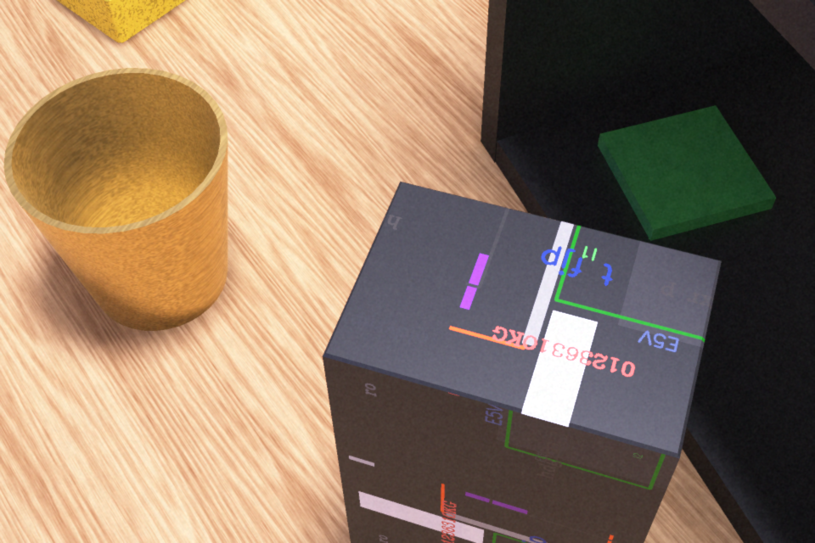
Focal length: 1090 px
> Camera-wise, the tile at (685, 172) or the box at (512, 377), which is closer? Tell me briefly.
The box is nearer the lens.
> Camera distance of the cup at (126, 176)? Tell me briefly.
The cup at (126, 176) sits about 50 cm away.
> How far off is the tile at (685, 172) from the cup at (126, 176)? Tell me briefly.
Close to 26 cm.
> If you stretched a string from point (547, 73) straight to the box at (512, 377), how long would it be? Tell me briefly.
Around 27 cm, point to point.
> Say the depth of point (686, 220). Tell me briefly.
That's 49 cm.
> Checking: how far is point (547, 73) from my camera right now? Tell me briefly.
Roughly 51 cm from the viewpoint.
> What is the depth separation between point (193, 534) and point (486, 154), the farther of the two? Tell me briefly.
Around 12 cm deeper.
> need distance point (355, 335) to point (193, 534)
Tell me briefly.
Best guess: 19 cm.
